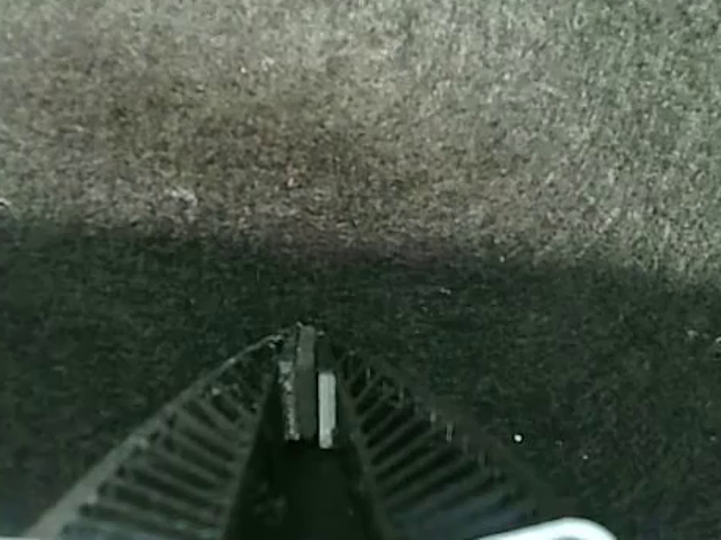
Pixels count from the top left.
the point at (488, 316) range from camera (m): 0.124
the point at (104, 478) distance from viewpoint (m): 0.089
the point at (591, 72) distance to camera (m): 0.121
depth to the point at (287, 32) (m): 0.115
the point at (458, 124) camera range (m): 0.120
